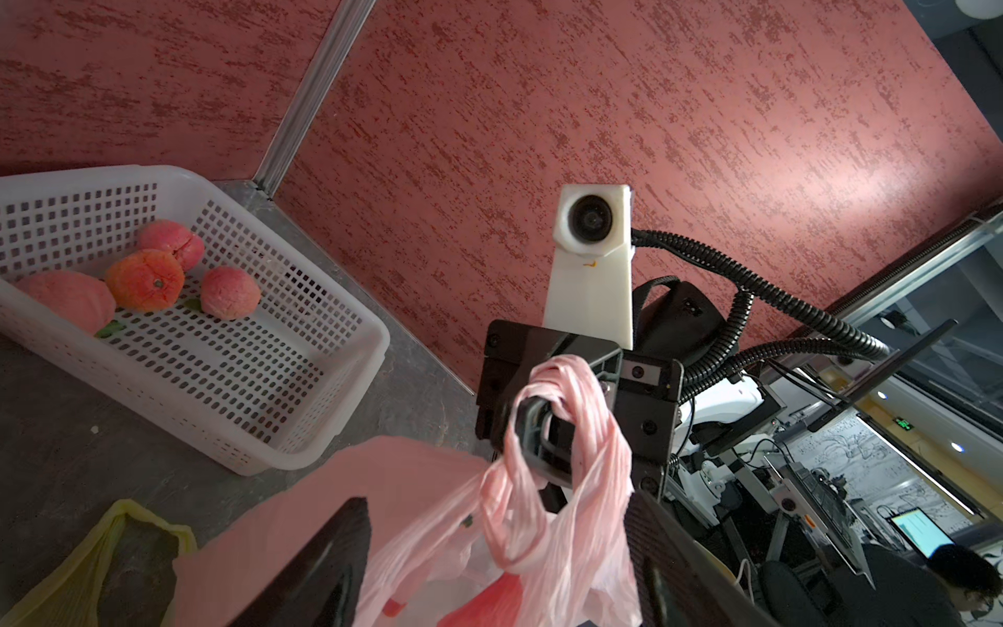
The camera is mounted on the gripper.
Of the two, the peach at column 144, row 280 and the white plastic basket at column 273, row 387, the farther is the white plastic basket.
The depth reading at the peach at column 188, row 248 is 0.449 m.
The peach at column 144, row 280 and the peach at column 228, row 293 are 0.077 m apart.
